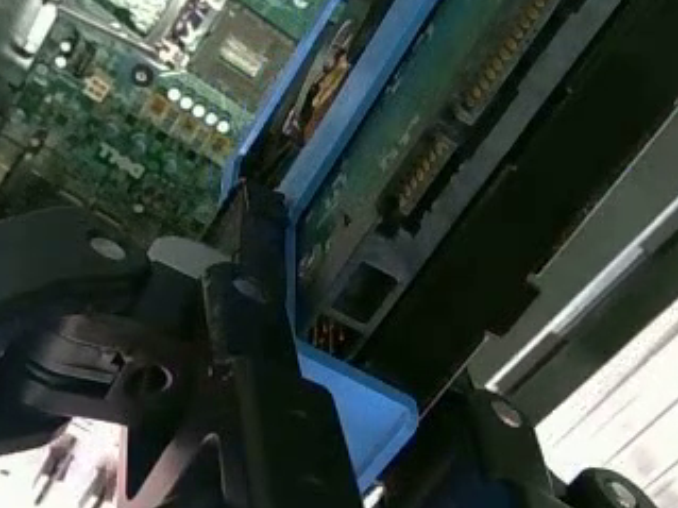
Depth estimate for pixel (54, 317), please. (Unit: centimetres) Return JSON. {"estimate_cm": 10}
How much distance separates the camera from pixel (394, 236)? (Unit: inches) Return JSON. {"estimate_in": 5}
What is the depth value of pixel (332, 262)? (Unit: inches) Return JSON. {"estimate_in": 5}
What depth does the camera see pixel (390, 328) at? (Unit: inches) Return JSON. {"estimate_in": 5}
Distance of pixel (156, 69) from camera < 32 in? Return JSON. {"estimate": true}
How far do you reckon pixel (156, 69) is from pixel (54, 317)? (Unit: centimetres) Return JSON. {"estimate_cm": 35}
